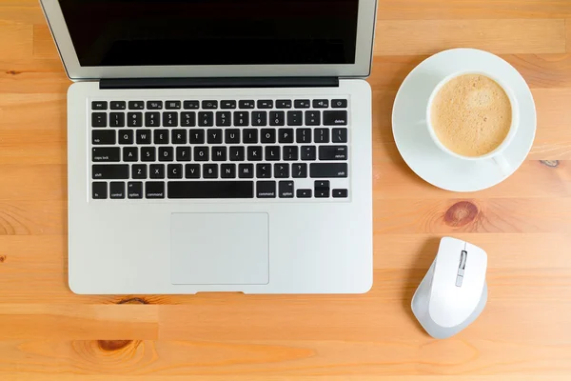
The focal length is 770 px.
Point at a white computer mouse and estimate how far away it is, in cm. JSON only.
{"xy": [452, 289], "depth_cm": 80.4}
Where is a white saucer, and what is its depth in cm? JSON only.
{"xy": [419, 130], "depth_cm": 82.3}
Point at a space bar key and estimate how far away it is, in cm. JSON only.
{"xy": [210, 190], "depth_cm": 81.8}
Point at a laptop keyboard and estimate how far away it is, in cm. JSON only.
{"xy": [221, 149], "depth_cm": 81.7}
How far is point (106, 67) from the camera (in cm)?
80.9
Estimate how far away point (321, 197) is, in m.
0.815
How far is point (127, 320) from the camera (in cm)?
85.6
